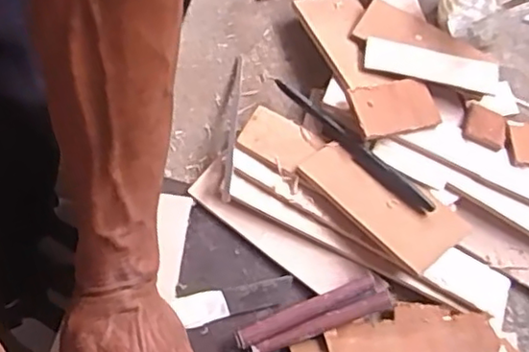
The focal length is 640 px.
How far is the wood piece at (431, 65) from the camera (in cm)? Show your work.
Edges: (364, 52), (499, 81)
Actual size ≈ 10.5 cm
Size in the image = √((499 - 364)² + (81 - 52)²) = 138 px
Depth = focal length · actual size / size in the image = 640 · 10.5 / 138 = 48.7 cm
